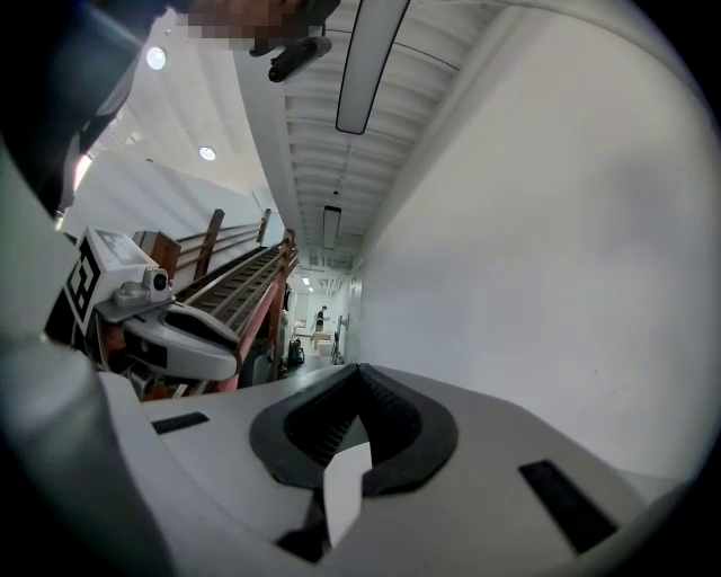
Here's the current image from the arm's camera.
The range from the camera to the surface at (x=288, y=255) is 240 cm.
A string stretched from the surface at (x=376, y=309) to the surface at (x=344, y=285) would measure 202 cm.
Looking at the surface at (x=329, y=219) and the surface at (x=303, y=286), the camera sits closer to the surface at (x=329, y=219).
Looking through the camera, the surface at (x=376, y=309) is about 177 cm away.
